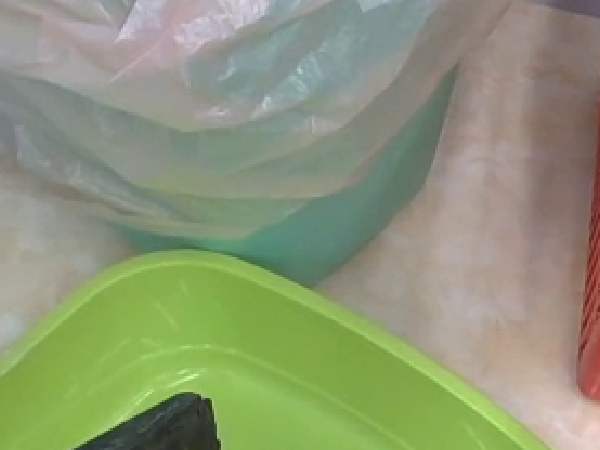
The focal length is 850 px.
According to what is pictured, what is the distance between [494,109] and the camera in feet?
1.841

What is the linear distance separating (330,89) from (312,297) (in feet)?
0.462

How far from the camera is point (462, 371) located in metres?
0.457

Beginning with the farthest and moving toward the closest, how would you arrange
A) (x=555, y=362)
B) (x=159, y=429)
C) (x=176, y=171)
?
(x=555, y=362), (x=176, y=171), (x=159, y=429)

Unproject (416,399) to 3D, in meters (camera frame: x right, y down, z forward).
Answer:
(0.054, 0.081, 0.388)

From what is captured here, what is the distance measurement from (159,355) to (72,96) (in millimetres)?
180

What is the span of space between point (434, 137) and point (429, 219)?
5.9cm

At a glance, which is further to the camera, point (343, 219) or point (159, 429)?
point (343, 219)

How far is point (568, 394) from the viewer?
0.447 m

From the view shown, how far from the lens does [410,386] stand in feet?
1.255

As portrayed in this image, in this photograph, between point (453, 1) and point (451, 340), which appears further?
point (451, 340)

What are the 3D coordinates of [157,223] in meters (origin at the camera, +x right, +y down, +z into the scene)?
(-0.060, 0.000, 0.382)

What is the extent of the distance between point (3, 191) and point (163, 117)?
30.4cm

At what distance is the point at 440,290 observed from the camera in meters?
0.486

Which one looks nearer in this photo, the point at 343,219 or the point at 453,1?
the point at 453,1

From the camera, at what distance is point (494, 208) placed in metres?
0.517

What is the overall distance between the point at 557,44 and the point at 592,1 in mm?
53

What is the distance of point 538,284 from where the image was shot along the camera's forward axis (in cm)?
48.7

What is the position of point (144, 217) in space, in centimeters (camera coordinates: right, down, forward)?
(-6.4, -0.2, 37.8)

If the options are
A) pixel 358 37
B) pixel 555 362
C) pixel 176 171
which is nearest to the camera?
pixel 358 37

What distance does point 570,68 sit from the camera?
1.912 ft

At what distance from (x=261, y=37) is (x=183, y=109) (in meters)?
0.030

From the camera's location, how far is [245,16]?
0.245 metres
